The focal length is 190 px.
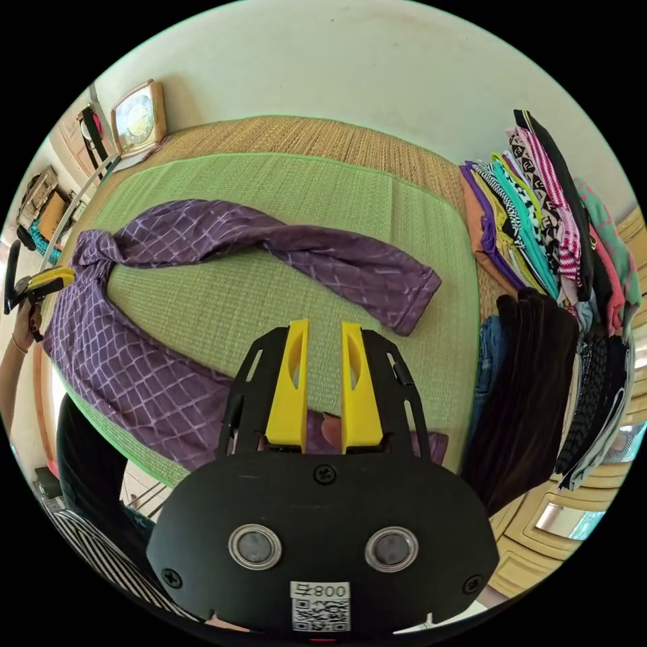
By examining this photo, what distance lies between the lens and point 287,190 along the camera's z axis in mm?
270

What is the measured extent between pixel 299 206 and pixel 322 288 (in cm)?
15.2

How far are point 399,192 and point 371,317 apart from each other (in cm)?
26.6

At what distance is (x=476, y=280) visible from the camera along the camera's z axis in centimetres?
27.4

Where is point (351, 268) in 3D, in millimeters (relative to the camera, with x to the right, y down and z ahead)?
(33, -77, 228)

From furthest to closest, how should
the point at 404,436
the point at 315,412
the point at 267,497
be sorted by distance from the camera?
1. the point at 315,412
2. the point at 404,436
3. the point at 267,497

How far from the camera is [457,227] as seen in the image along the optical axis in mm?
293

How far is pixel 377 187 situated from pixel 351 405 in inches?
14.68

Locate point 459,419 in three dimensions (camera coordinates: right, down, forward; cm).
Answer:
(20.2, 13.4, 22.3)

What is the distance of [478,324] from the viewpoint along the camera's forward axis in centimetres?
25.8

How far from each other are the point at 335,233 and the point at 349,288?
0.070m

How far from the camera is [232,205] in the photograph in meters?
0.229

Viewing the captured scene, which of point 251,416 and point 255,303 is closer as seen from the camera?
point 251,416

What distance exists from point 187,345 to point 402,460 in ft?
0.867

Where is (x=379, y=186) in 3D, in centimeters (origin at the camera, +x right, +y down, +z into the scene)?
(10.1, -26.8, 28.6)

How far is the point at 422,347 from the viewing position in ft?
0.781

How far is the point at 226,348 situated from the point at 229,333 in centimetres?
1.8

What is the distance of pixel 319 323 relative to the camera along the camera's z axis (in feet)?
0.760

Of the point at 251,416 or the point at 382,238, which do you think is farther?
the point at 382,238

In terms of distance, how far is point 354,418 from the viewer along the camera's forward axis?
6.6 cm

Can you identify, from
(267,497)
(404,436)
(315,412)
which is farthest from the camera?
(315,412)

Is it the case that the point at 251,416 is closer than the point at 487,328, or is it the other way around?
the point at 251,416

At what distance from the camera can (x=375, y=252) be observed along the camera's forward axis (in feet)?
0.724
